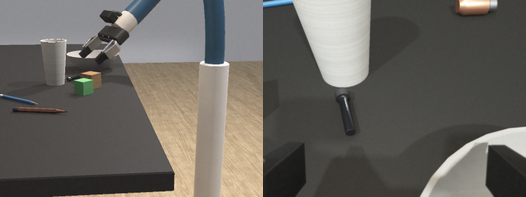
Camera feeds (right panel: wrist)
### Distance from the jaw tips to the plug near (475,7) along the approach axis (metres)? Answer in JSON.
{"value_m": 0.21}

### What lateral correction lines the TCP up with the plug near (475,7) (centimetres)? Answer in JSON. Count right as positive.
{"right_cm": 10}

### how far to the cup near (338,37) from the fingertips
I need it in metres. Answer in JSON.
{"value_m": 0.11}

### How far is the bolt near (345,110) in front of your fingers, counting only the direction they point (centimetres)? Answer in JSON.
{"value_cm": 7}

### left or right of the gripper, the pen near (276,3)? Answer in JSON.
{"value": "left"}

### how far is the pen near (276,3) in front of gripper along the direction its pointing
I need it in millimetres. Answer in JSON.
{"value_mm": 227}

